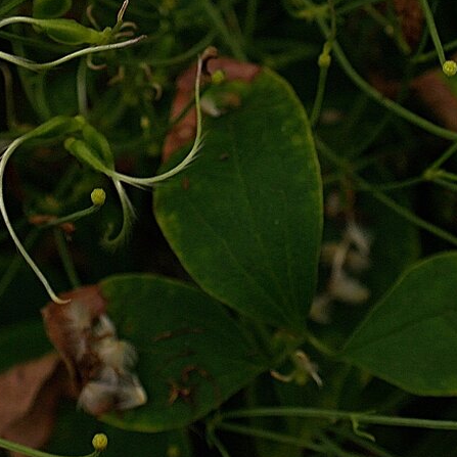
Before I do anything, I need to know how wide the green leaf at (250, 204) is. 1.9 cm
